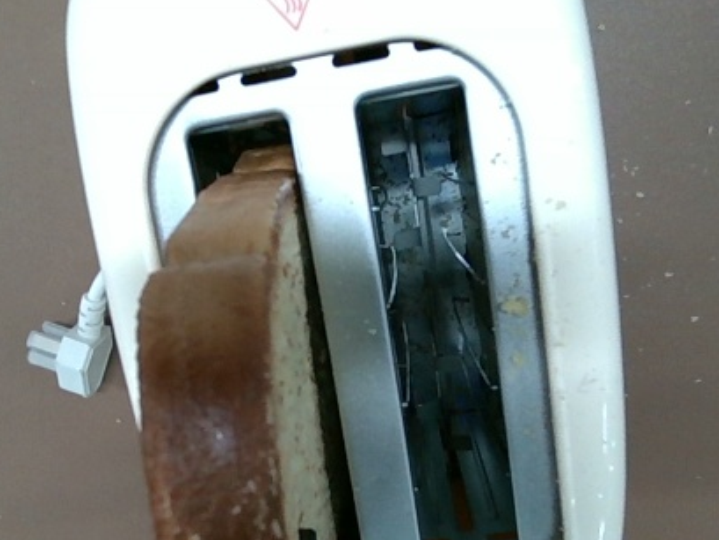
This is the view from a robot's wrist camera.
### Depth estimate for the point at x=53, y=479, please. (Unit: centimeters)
That's 35.3 centimeters.

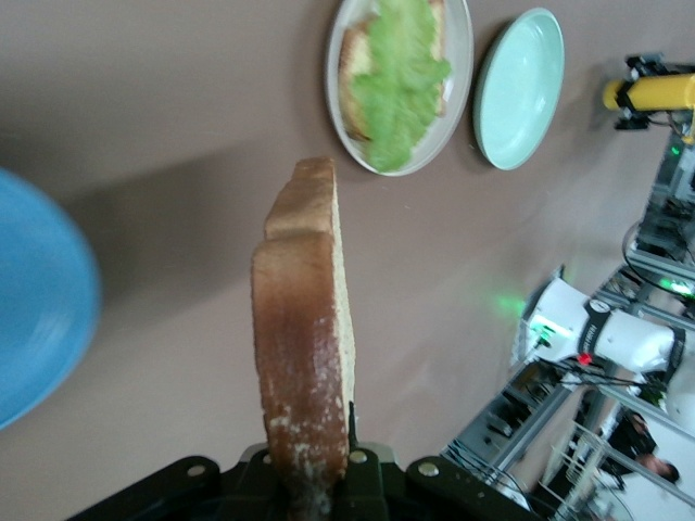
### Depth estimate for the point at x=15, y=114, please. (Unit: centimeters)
That's 24.5 centimeters.

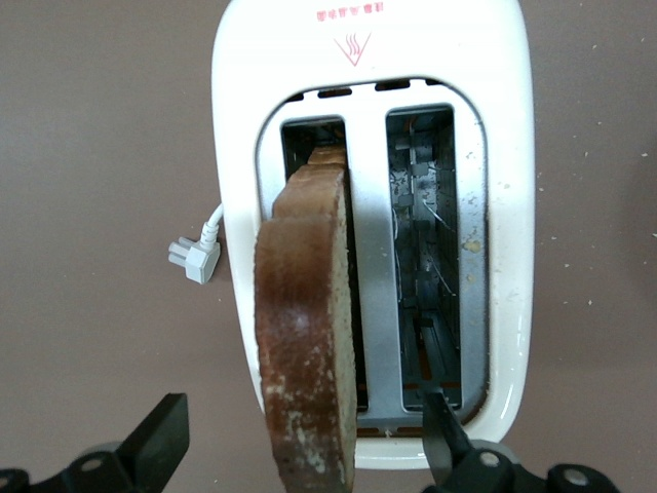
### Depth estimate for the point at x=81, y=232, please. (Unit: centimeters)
That's 35.4 centimeters.

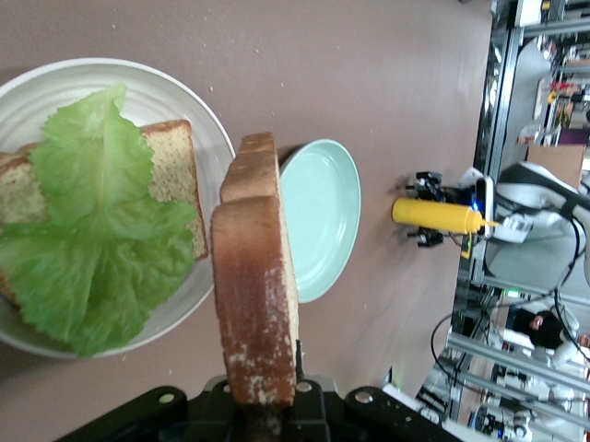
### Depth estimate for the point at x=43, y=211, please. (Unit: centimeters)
That's 20.1 centimeters.

